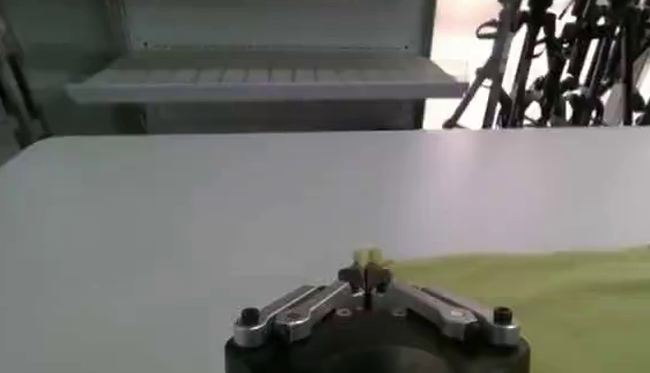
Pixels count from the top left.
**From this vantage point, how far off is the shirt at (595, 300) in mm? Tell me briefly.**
The shirt at (595, 300) sits about 239 millimetres away.

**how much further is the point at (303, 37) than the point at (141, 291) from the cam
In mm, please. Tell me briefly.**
Estimated 899 millimetres.

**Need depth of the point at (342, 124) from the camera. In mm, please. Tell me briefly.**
Roughly 1252 millimetres from the viewpoint.

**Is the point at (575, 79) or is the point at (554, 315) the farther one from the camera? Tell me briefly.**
Looks like the point at (575, 79).

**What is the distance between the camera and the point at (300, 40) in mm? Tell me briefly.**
The point at (300, 40) sits about 1148 millimetres away.

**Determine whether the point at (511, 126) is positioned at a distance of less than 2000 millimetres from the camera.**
yes

